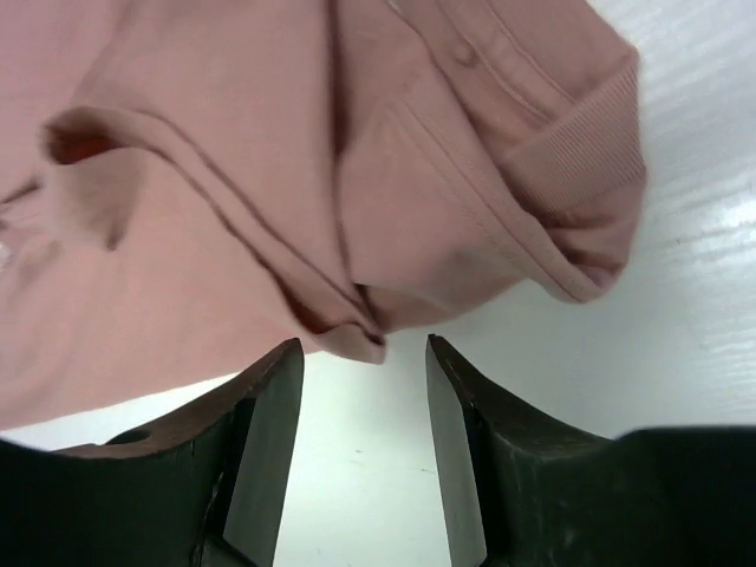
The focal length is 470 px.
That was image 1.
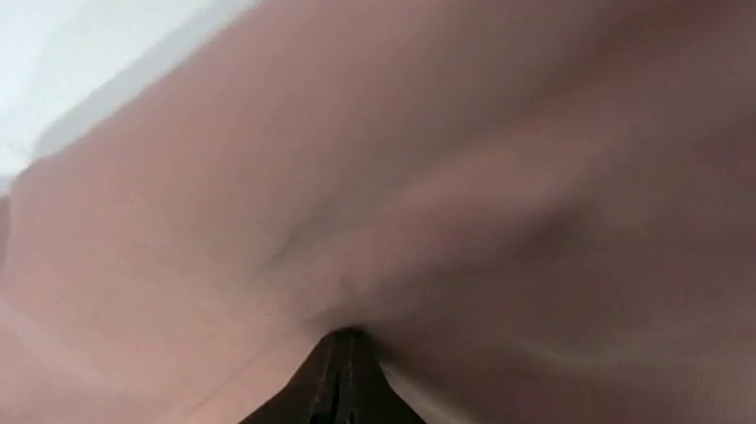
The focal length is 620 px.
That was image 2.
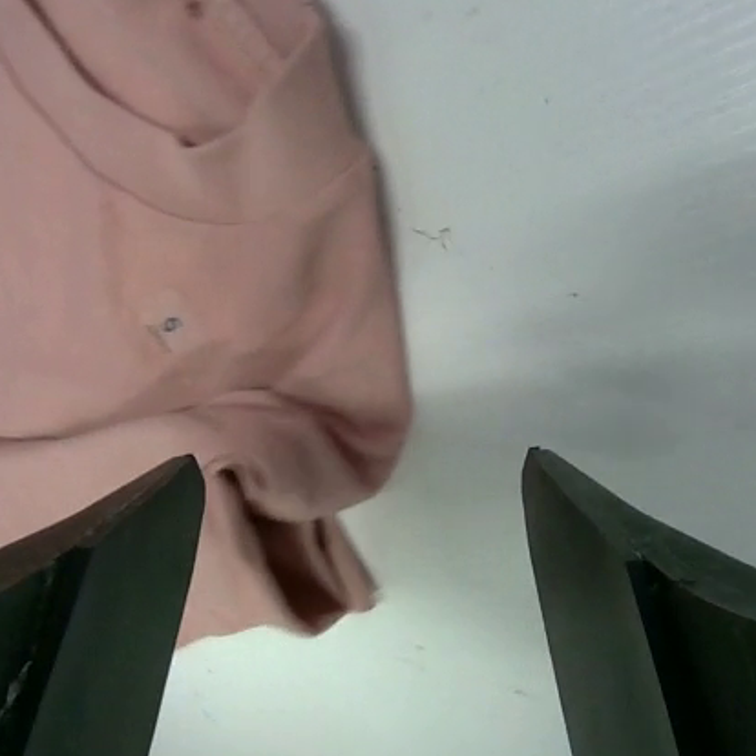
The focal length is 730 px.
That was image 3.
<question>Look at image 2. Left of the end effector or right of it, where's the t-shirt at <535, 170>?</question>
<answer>For the t-shirt at <535, 170>, it's right.</answer>
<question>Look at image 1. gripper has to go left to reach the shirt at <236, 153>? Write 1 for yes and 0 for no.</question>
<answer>1</answer>
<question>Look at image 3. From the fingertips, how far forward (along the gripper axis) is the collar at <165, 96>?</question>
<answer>The collar at <165, 96> is 10.1 cm ahead.</answer>
